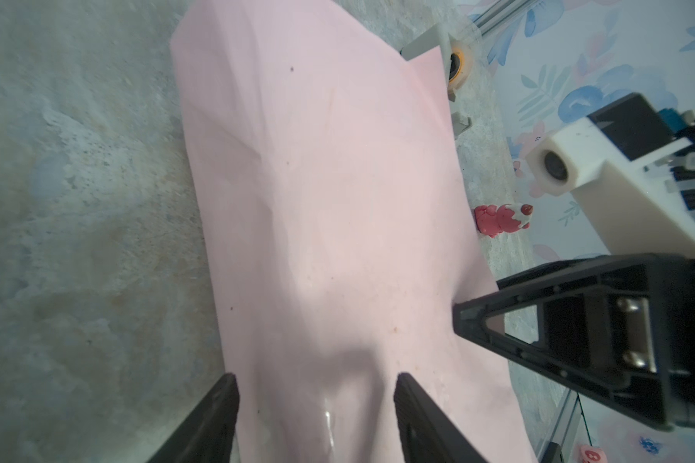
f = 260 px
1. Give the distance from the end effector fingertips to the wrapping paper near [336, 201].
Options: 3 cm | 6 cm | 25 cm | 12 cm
6 cm
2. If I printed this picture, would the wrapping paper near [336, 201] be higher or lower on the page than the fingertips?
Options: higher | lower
higher
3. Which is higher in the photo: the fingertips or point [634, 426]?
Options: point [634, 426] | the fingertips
the fingertips
